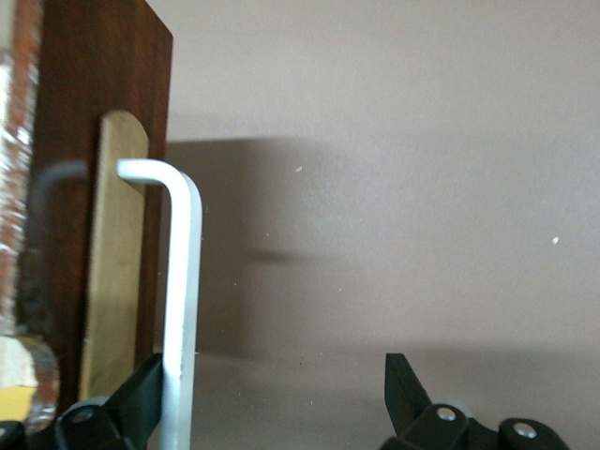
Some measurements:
Alignment to the white handle, two components please: lateral and vertical.
[A] 37 mm to the right, 20 mm down
[B] 37 mm to the left, 20 mm down
[C] 37 mm to the right, 20 mm up
[D] 37 mm to the left, 20 mm up
D
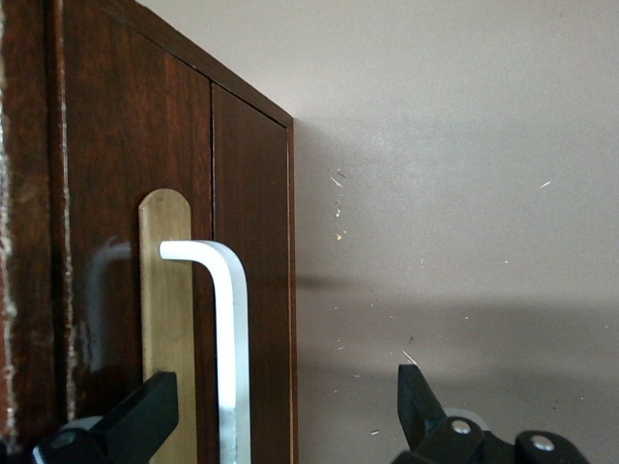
Alignment to the white handle, two components please: lateral and vertical.
[A] 21 mm to the right, 54 mm up
[B] 21 mm to the right, 54 mm down
[C] 21 mm to the left, 54 mm up
[D] 21 mm to the left, 54 mm down
C
